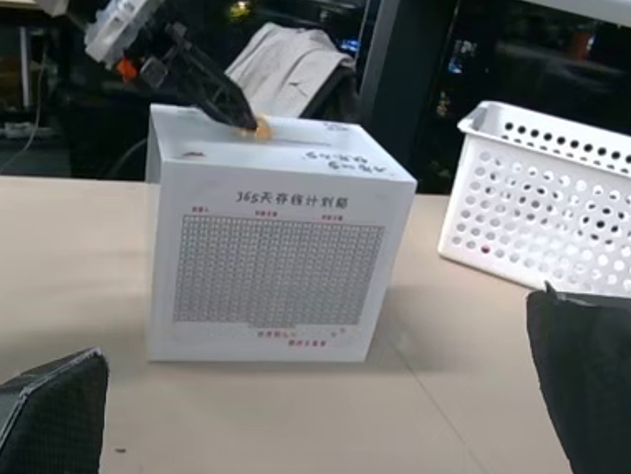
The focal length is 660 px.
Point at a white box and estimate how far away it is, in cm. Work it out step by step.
Pixel: (277, 242)
Opposite edges: (155, 232), (400, 239)
Size in the image = √((400 − 155)² + (239 − 232)²) = 245 px
Real size ≈ 16.5 cm
Distance from the camera = focal length × real size / size in the image = 660 × 16.5 / 245 = 44.4 cm
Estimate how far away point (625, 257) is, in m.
0.588
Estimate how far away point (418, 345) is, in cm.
55.9
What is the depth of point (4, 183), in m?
0.639
